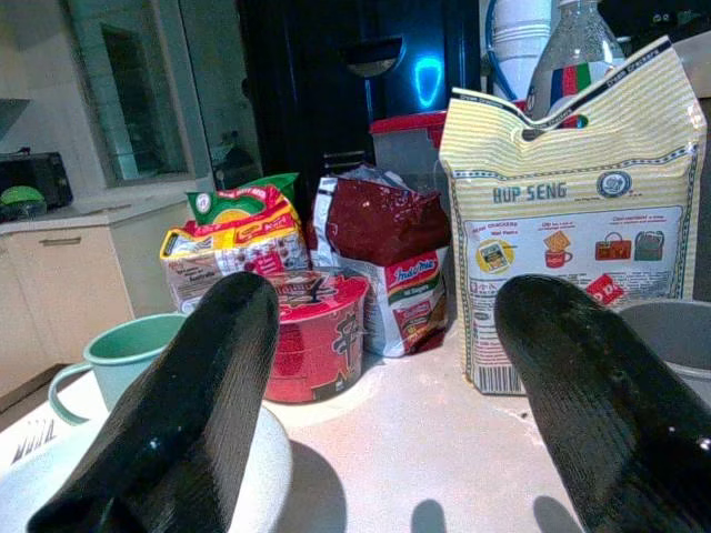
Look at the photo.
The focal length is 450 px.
1. What depth would a depth sensor at the camera report for the cracker bag at column 572, row 227? [m]
0.280 m
2. How much distance separates the camera from the dark red packet at column 389, row 268? [m]
0.392 m
3. Figure out the depth difference between the point at column 631, row 129 and the closer point at column 574, row 298
[m]
0.201 m
4. Find the distance between the point at column 188, row 282 and the camera. [m]
0.449 m
5. Verify: the point at column 506, row 143 has smaller depth from the camera than the point at column 313, row 230.
yes
6. Determine whether the point at column 366, row 474 is located at a distance greater than 0.2 m from the camera.
yes
